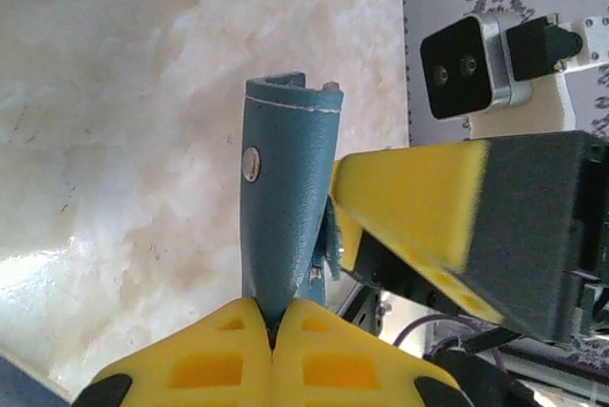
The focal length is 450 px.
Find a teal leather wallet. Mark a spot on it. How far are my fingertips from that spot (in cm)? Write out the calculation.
Where the fingertips would meet: pixel (272, 327), depth ~ 9.4 cm
Teal leather wallet: pixel (283, 209), depth ~ 8.1 cm
Forward = object depth - fingertip depth = 8.1 - 9.4 = -1.3 cm
Right of the fingertips ~ 0.2 cm
Down from the fingertips ~ -2.6 cm
Straight-line distance = sqrt(forward**2 + right**2 + down**2) = sqrt((-1.3)**2 + 0.2**2 + (-2.6)**2) = 2.9 cm
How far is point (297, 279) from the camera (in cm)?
8.6
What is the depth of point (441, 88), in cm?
21.3
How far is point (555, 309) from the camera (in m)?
0.118
